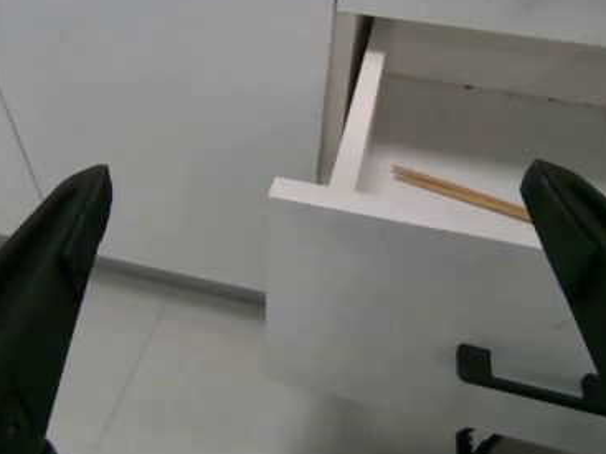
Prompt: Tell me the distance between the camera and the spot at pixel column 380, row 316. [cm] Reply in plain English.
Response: 37.1 cm or so.

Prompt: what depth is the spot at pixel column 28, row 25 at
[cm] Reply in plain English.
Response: Approximately 55.2 cm.

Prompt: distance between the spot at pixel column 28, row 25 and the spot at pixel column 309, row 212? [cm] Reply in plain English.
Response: I get 42.6 cm.

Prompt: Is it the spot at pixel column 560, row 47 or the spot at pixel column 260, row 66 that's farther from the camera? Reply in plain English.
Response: My answer is the spot at pixel column 560, row 47.

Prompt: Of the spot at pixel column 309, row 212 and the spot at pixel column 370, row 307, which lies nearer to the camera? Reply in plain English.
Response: Closer: the spot at pixel column 309, row 212

